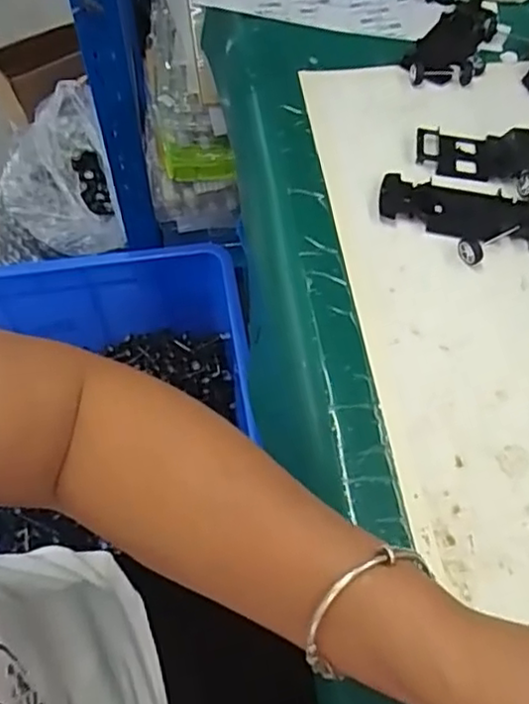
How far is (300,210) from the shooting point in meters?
0.481

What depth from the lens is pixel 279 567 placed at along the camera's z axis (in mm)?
289

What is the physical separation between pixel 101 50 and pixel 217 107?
7.08 inches

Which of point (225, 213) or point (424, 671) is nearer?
point (424, 671)

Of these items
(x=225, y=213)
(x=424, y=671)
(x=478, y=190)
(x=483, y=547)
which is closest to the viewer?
(x=424, y=671)

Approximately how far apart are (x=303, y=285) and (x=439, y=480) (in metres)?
0.156

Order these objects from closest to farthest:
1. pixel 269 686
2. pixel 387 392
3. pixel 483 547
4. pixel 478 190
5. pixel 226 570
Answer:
1. pixel 226 570
2. pixel 483 547
3. pixel 387 392
4. pixel 478 190
5. pixel 269 686

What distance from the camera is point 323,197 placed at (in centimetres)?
48.5

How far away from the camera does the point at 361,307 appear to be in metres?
0.437

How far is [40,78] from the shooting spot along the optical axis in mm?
1315

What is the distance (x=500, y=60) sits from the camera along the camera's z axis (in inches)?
22.35

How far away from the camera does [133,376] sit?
0.326m

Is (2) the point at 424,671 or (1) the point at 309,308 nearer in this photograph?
(2) the point at 424,671

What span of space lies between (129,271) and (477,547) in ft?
2.556

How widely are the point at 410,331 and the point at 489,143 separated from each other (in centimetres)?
20.0

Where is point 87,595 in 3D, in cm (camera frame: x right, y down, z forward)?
(-11.2, 15.3, 44.5)

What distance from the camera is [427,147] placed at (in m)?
0.506

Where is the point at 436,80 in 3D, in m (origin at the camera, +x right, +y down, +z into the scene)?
(0.152, -0.241, 0.549)

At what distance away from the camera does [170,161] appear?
0.921 meters

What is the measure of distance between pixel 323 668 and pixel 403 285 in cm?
25.1

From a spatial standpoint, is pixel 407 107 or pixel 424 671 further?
pixel 407 107

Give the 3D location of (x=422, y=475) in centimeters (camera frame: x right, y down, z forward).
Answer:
(9.2, 7.0, 38.3)
